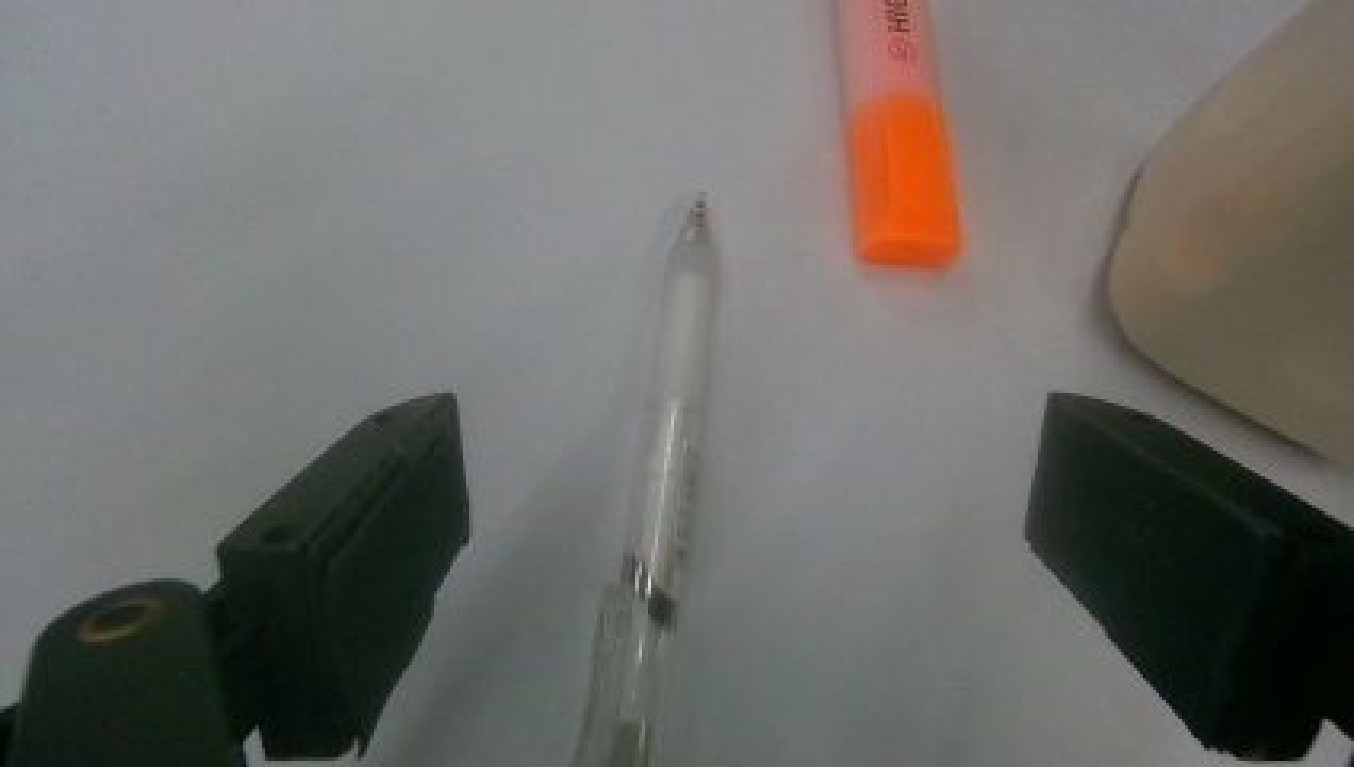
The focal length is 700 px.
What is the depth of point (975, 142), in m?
0.188
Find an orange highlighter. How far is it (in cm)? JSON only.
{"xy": [908, 231], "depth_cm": 15.9}
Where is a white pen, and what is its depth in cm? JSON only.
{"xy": [627, 653], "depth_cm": 13.2}
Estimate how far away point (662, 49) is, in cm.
18.4
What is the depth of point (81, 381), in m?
0.135
